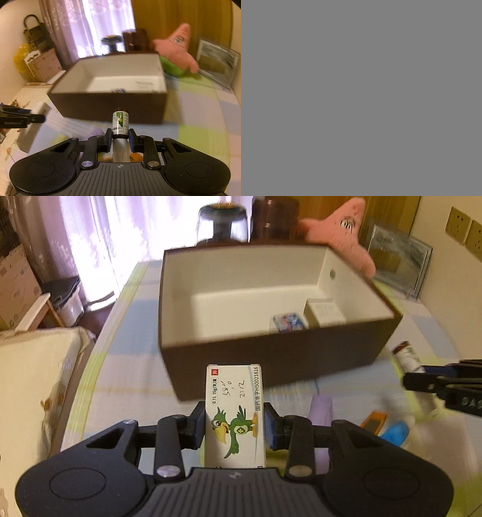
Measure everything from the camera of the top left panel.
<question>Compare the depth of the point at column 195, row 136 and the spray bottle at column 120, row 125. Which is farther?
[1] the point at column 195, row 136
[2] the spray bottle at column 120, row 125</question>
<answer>1</answer>
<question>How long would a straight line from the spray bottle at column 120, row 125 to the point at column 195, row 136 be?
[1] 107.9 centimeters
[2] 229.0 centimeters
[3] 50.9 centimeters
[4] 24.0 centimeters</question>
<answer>4</answer>
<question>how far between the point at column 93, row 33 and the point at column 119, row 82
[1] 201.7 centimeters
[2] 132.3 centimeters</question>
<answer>2</answer>
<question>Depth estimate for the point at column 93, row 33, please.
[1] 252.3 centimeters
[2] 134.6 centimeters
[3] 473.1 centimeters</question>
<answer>2</answer>
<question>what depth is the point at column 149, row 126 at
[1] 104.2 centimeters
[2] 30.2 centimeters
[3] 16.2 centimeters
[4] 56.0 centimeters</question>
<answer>2</answer>
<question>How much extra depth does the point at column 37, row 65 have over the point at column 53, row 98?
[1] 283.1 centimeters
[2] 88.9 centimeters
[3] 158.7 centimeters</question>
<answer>2</answer>
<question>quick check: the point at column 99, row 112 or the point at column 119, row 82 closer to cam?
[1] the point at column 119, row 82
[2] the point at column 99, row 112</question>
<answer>2</answer>
